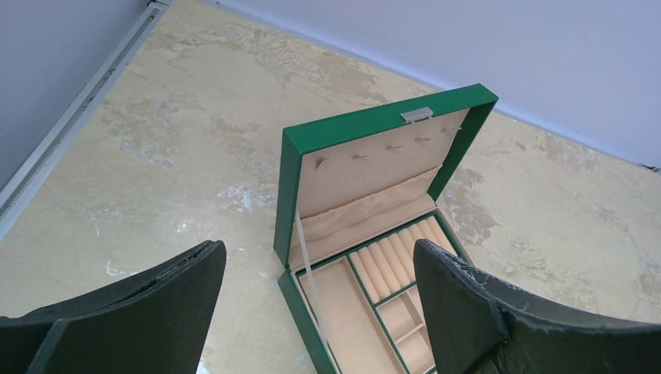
### Depth estimate for the point at (617, 87), please. Use centimeters.
63.6

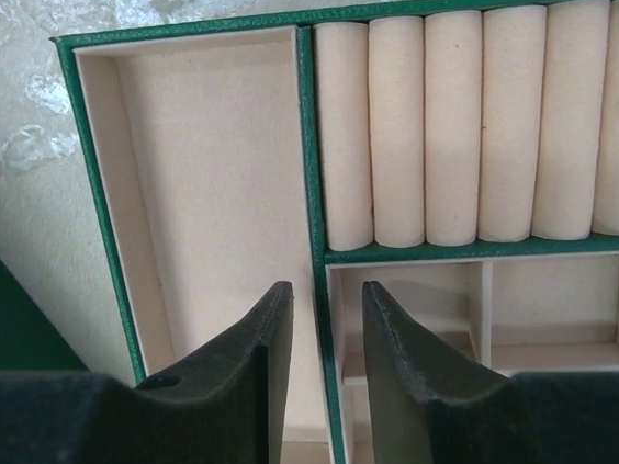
### Depth estimate for the point at (252, 387), please. Use centimeters.
7.7

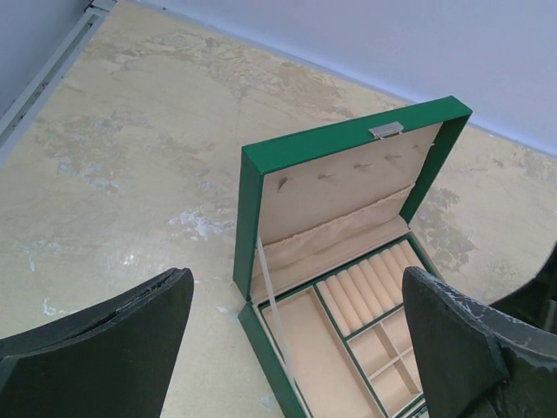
### Depth estimate for the point at (124, 97), please. Use centimeters.
52.2

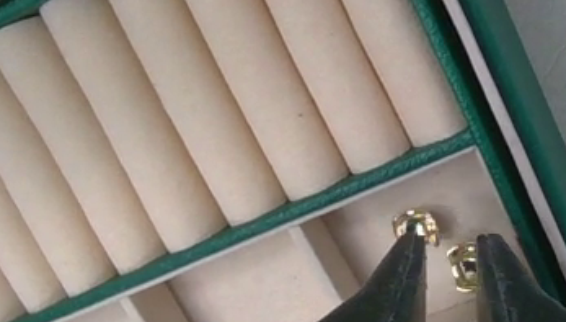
### Depth estimate for the point at (263, 180), please. Use centimeters.
16.5

